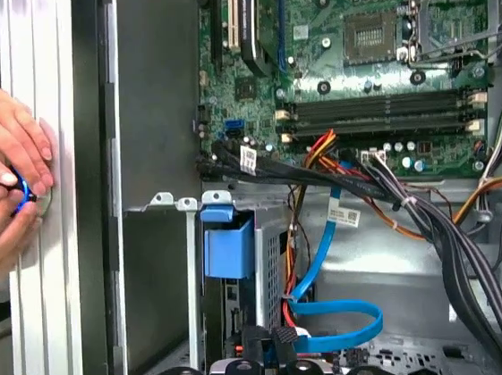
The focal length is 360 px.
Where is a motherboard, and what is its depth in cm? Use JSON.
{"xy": [383, 66], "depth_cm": 29.3}
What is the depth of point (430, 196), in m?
0.29
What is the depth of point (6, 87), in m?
0.46
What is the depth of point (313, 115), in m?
0.31
